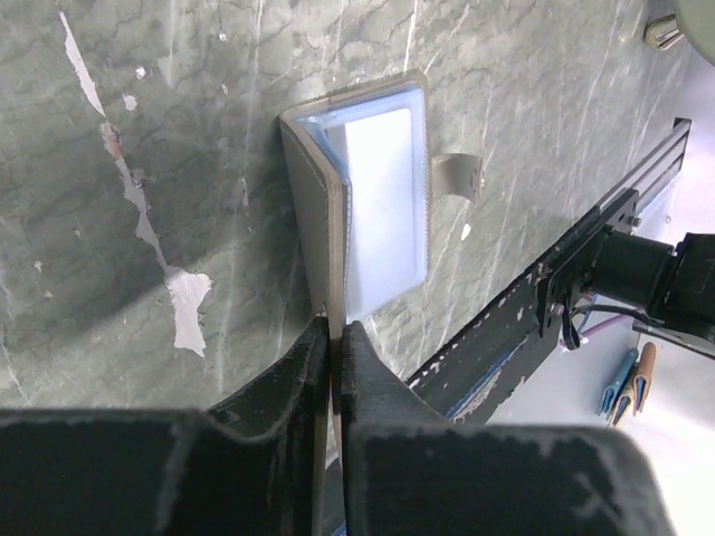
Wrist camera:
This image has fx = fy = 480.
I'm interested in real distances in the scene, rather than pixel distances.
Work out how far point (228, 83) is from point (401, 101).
A string stretched from point (228, 83) to point (401, 101) would measure 7.2 centimetres.

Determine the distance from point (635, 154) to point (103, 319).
The real-world distance between point (635, 154) and point (103, 319) is approximately 51.0 centimetres.

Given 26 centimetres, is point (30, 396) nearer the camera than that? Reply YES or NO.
YES

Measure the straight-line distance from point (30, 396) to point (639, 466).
The distance separating point (30, 396) and point (639, 466) is roughly 16.2 centimetres.

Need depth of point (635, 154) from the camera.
The range from the camera to point (635, 154) is 48.6 centimetres.

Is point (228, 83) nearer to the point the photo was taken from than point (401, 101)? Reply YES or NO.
YES

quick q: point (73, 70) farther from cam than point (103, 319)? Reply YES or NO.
NO

